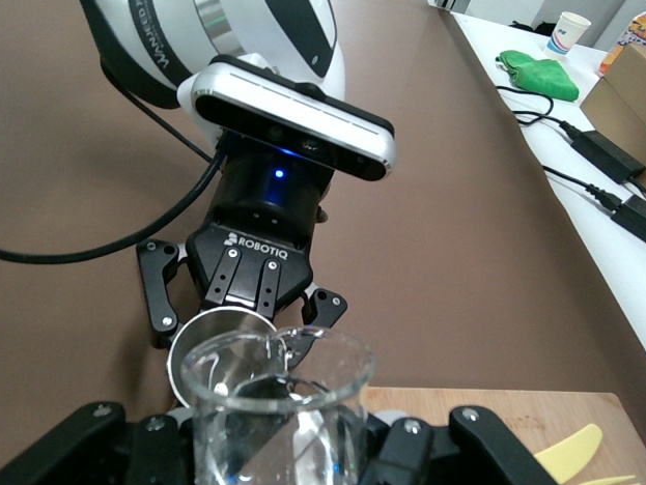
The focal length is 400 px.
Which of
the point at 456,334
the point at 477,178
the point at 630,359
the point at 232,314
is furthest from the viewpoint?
the point at 477,178

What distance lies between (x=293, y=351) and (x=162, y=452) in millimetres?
57

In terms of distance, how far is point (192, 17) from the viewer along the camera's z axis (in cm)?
23.8

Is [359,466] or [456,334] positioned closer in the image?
[359,466]

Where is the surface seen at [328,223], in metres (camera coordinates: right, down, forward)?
(0.006, -0.020, 0.425)

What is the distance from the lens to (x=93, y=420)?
10.0cm

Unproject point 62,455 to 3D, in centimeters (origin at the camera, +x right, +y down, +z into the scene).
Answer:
(-5.7, 4.7, 8.8)

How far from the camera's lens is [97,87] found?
1.597 feet

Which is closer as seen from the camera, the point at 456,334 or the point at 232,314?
the point at 232,314

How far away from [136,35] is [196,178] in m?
0.183

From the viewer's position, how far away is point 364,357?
0.428ft

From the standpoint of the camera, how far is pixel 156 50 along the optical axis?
0.254m

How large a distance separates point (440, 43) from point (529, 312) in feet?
2.225

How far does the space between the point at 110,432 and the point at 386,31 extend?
2.949 feet

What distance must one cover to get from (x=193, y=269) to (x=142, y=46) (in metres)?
0.150

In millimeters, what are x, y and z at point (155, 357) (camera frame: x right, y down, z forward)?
(-123, 84, 294)

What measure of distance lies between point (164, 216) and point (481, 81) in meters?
0.745

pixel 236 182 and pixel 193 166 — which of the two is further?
pixel 193 166

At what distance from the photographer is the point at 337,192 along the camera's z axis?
0.461m

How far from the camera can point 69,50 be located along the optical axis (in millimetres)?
526

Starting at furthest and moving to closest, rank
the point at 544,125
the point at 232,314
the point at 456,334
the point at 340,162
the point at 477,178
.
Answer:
the point at 544,125, the point at 477,178, the point at 456,334, the point at 340,162, the point at 232,314

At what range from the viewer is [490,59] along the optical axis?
2.863 ft

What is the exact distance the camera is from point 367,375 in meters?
0.118
